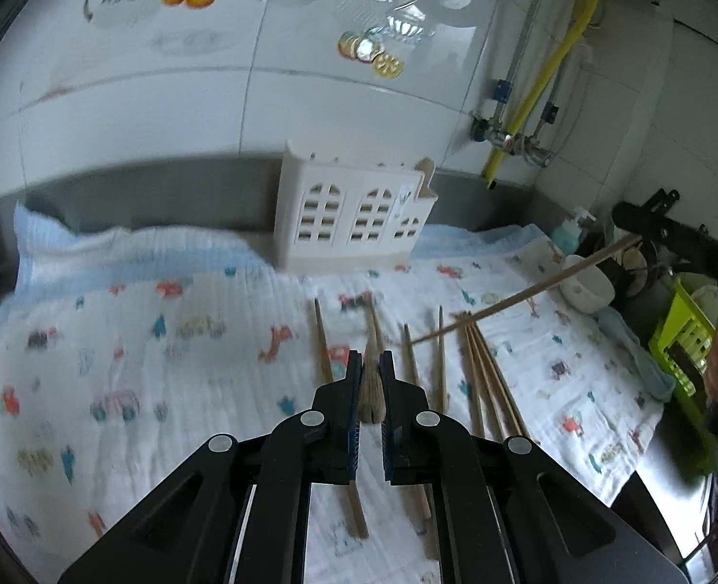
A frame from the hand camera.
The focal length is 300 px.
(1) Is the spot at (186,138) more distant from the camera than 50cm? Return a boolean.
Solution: false
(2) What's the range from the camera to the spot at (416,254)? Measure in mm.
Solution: Maybe 451mm.
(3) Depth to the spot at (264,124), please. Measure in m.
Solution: Roughly 0.313m from the viewpoint.
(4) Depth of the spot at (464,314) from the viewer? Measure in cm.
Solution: 36.2cm or so.
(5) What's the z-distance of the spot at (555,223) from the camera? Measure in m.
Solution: 0.575m from the camera.
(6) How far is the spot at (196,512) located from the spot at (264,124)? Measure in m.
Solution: Just about 0.378m.
